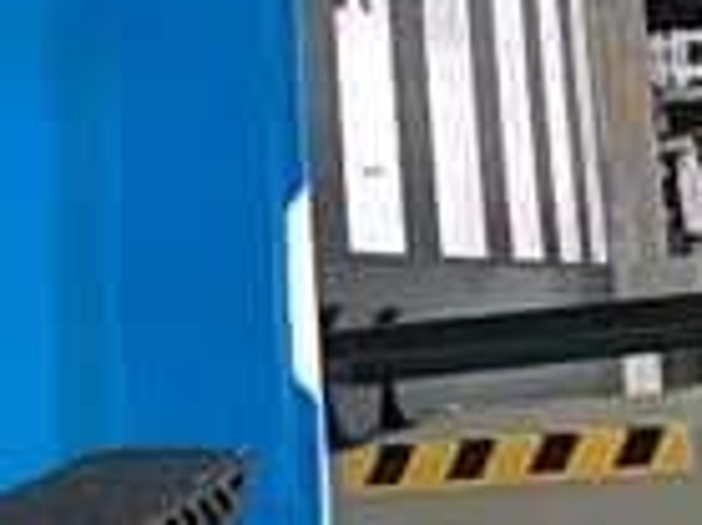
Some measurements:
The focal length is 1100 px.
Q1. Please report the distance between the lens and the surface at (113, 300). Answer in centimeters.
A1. 47.9 centimeters.

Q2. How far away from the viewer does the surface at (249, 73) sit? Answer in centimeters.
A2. 48.3 centimeters.

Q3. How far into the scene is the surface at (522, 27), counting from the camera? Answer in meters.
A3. 4.707 meters.

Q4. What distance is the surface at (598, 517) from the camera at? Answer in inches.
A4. 93.9 inches.

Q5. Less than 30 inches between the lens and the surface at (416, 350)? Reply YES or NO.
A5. NO.

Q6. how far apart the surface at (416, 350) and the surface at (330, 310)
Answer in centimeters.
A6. 88.8 centimeters.

